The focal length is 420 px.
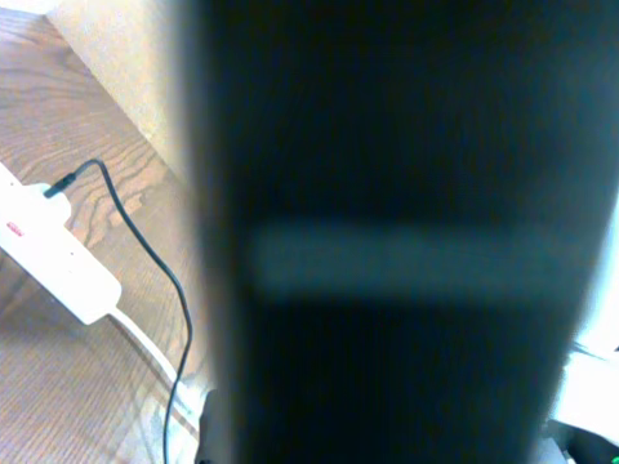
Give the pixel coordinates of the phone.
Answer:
(436,232)

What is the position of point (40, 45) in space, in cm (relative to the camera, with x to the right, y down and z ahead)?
(-42.4, -29.5, 68.2)

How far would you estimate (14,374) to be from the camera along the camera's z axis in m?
0.38

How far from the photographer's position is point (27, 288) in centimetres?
43.1

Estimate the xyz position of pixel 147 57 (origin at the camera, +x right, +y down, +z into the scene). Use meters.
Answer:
(-0.283, -0.307, 0.750)

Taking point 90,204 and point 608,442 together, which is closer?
point 608,442

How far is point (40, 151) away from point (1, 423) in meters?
0.34

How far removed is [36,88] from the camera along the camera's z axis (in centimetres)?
61.8

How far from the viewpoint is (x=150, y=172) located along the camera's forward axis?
0.78 metres

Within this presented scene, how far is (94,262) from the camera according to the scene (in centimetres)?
50.0

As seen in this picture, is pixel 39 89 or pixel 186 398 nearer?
pixel 186 398

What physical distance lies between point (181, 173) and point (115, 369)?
48.4 cm

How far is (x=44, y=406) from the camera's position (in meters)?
0.38

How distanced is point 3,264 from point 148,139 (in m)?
0.45

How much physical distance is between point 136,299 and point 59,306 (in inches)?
4.45

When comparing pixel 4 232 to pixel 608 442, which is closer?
pixel 608 442

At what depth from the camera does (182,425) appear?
506 millimetres

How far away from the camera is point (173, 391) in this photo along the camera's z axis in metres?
0.51
